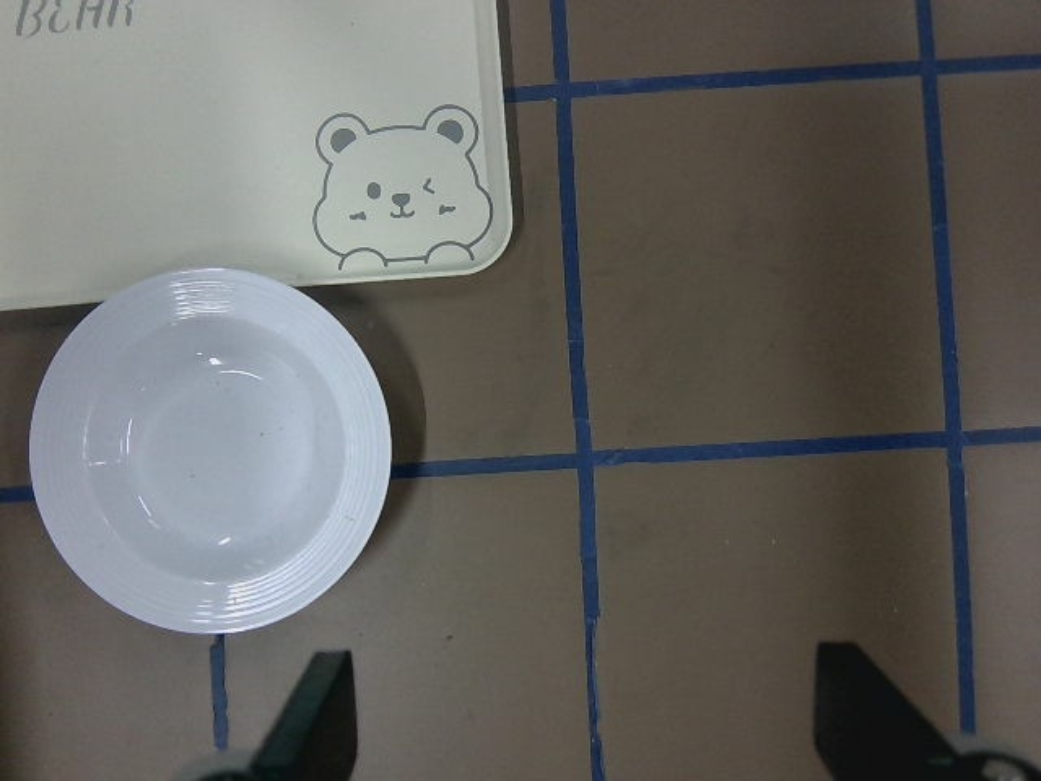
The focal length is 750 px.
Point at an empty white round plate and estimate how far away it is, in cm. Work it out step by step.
Location: (209, 448)
Edges: (81, 579), (337, 322)
Apparent span = sqrt((337 - 81)^2 + (579 - 322)^2) = 363 px
Physical span: about 22.2 cm
Depth = focal length * physical span / apparent span = 750 * 22.2 / 363 = 45.9 cm
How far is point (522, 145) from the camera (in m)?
0.49
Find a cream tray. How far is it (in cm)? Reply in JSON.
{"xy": [197, 147], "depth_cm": 49.0}
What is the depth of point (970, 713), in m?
0.48
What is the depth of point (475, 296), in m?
0.49
